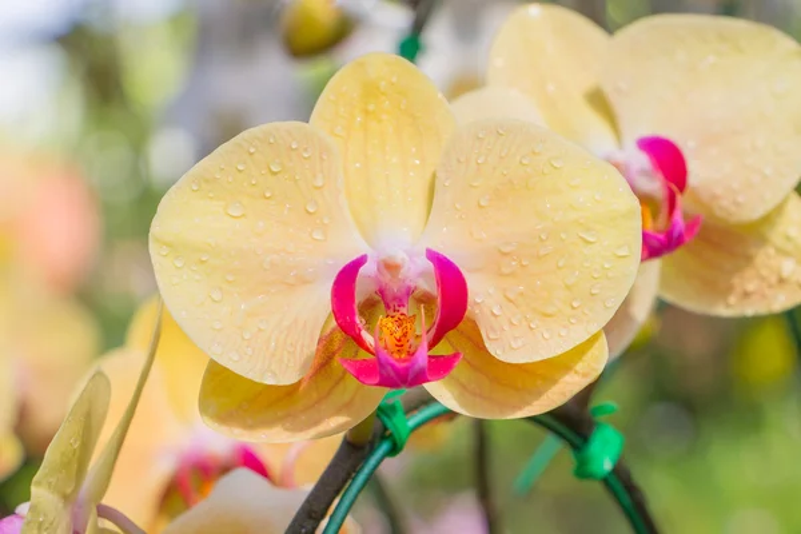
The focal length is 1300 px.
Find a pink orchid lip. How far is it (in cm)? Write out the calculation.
Location: (398, 309)
Edge pixels: (339, 359), (466, 290)
Apparent size = sqrt((466 - 339)^2 + (359 - 290)^2) = 145 px
True size: about 2.7 cm
Distance from the camera = focal length * true size / apparent size = 1300 * 2.7 / 145 = 24.2 cm
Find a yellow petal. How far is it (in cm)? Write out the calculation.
Location: (256, 248)
Edge pixels: (238, 371), (278, 123)
Apparent size = sqrt((278 - 238)^2 + (371 - 123)^2) = 251 px
True size: about 4.8 cm
Distance from the camera = focal length * true size / apparent size = 1300 * 4.8 / 251 = 24.9 cm
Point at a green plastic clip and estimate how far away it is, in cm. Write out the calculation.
Location: (600, 447)
Edge pixels: (590, 478), (612, 403)
Apparent size = sqrt((612 - 590)^2 + (478 - 403)^2) = 78 px
True size: about 1.7 cm
Distance from the camera = focal length * true size / apparent size = 1300 * 1.7 / 78 = 28.3 cm
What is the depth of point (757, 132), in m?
0.307
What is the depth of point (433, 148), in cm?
26.2
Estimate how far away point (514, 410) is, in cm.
24.6
